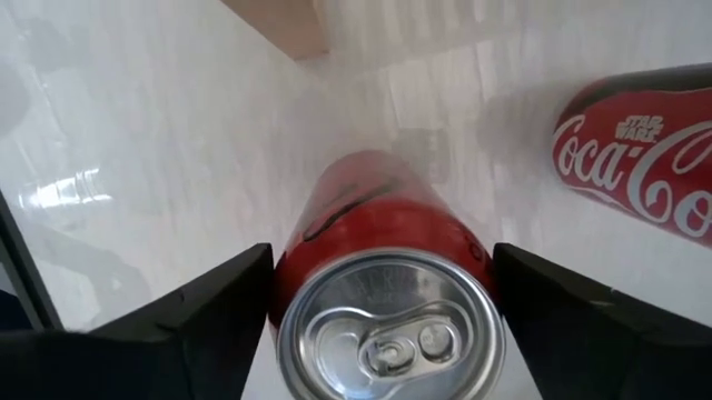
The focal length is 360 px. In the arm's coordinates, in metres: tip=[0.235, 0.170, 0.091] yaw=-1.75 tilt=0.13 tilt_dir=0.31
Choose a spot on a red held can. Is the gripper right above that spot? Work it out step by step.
Red held can: at (384, 235)
Spot straight below the gripper: (389, 259)
Gap right in the image ≈ -0.003 m
Gap up in the image ≈ 0.015 m
Image right, in the arm's axes = (cos(yaw), sin(yaw)) = (cos(-1.75), sin(-1.75)) = (-0.178, -0.984)
Image up, in the arm's axes = (-sin(yaw), cos(yaw)) = (0.984, -0.178)
Move = gap right × image right + gap up × image up = -0.003 × (-0.178, -0.984) + 0.015 × (0.984, -0.178) = (0.015, 0.000) m
Goal = tip + move = (0.235, 0.170) + (0.015, 0.000) = (0.250, 0.170) m
Length of the move = √(0.015² + 0.000²) = 0.015 m
Lined up (within 0.02 m)? 0.015 < 0.02, so yes
